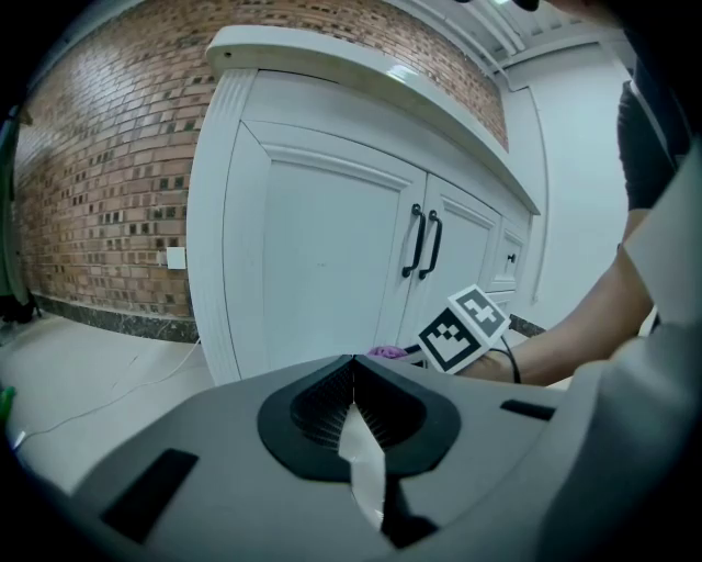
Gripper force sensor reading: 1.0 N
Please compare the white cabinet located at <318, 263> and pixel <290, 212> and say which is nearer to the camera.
pixel <290, 212>
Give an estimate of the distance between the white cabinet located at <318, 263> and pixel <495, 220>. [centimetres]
44.9 cm
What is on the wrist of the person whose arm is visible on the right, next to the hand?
A block bearing black-and-white square markers is next to the hand, and a dark band is around the wrist.
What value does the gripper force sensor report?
The gripper force sensor reports 1.0 N.
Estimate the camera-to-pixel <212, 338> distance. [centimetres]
18.8 cm
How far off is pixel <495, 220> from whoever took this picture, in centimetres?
33.7 cm
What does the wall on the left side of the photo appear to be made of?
Reddish-brown brick
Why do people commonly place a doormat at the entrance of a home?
A doormat allows people to wipe dirt and moisture from their shoes before they enter.
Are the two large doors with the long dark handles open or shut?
The two large doors are shut.
